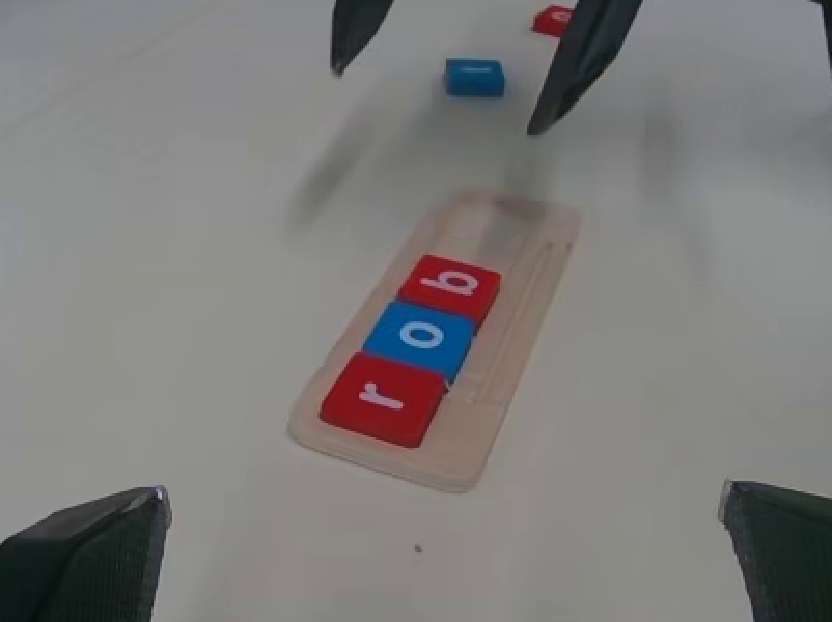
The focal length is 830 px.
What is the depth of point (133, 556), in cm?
9.2
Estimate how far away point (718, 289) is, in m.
0.326
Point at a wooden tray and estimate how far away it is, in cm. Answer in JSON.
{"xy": [519, 237], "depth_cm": 34.3}
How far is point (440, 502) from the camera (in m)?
0.237
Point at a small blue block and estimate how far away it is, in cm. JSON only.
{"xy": [478, 79], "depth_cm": 43.5}
